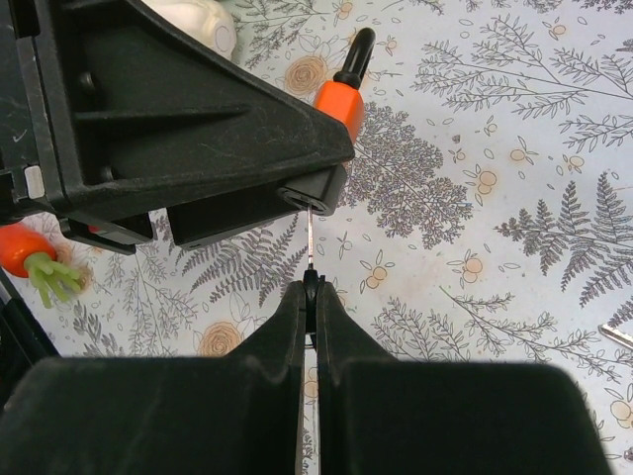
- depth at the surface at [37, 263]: 35.4 cm.
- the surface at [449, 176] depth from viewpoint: 26.8 cm.
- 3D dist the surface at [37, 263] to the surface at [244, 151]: 33.5 cm.
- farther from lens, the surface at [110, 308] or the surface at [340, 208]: The surface at [110, 308].
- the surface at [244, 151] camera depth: 12.0 cm.
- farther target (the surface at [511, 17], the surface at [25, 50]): The surface at [511, 17].
